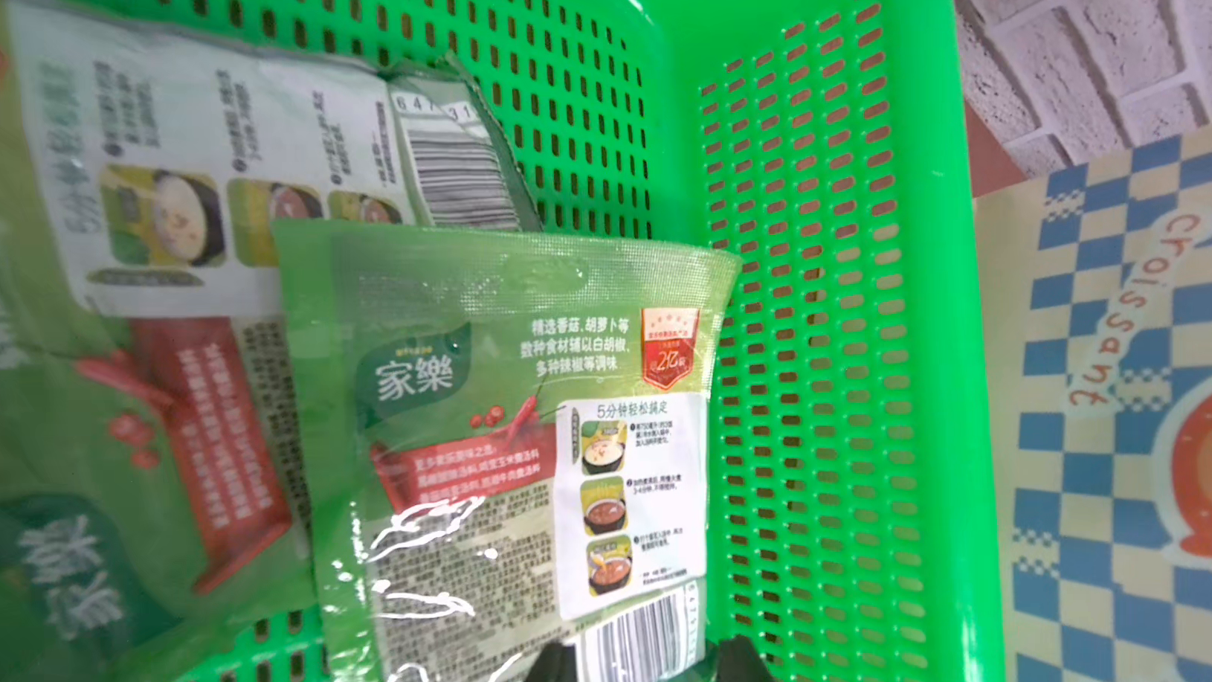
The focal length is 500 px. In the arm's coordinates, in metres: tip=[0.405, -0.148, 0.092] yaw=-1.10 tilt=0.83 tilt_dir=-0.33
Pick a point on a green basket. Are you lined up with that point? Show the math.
Green basket: pixel (714, 65)
Going straight down, the gripper lands at: (532, 577)
Error right in the picture ≈ 0.070 m
Error up in the picture ≈ 0.164 m
Picture right, in the arm's axes = (cos(yaw), sin(yaw)) = (cos(-1.10), sin(-1.10)) = (0.454, -0.891)
Picture up, in the arm's axes = (-sin(yaw), cos(yaw)) = (0.891, 0.454)
Move = error right × picture right + error up × picture up = 0.070 × (0.454, -0.891) + 0.164 × (0.891, 0.454) = (0.178, 0.012) m
Target = tip + move = (0.405, -0.148) + (0.178, 0.012) = (0.583, -0.136) m
Distance to move = √(0.178² + 0.012²) = 0.178 m
Lined up (within 0.02 m)? 0.178 ≥ 0.02, so no
